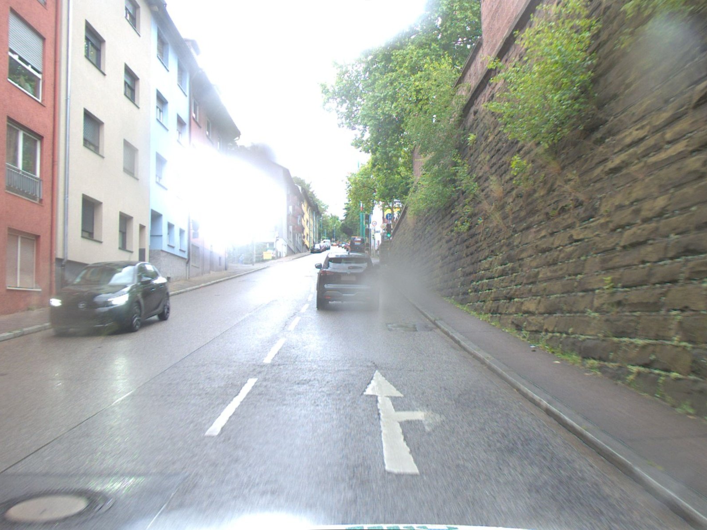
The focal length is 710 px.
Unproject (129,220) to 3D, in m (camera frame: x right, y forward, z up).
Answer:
(-8.87, 28.45, 1.70)

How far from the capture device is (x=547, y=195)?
43.7 ft

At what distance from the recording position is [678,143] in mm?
8129

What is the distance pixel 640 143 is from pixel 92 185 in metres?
19.2

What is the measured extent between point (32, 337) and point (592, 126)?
11.3 m

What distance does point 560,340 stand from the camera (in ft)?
35.8

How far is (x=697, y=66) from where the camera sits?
7.95 m

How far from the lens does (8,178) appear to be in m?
18.4

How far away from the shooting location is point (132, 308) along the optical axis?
1519cm

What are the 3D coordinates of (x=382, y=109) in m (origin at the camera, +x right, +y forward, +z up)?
(1.78, 43.91, 9.12)

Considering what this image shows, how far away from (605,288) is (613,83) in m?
3.18

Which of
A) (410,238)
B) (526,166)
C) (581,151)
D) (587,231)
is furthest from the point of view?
(410,238)

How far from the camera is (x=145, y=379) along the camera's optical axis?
362 inches

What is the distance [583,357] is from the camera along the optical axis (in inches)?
390

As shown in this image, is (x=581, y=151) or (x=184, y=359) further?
(x=581, y=151)

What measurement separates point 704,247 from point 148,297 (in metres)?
11.9

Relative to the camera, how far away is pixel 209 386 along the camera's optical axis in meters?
8.70

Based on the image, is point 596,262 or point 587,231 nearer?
point 596,262

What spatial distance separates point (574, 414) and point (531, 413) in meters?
0.53

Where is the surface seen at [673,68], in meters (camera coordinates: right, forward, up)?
(3.90, 8.60, 2.28)

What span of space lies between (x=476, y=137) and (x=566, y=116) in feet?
37.7

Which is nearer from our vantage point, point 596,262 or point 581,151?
point 596,262

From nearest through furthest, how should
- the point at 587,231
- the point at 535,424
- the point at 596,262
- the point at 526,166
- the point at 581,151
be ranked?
the point at 535,424, the point at 596,262, the point at 587,231, the point at 581,151, the point at 526,166
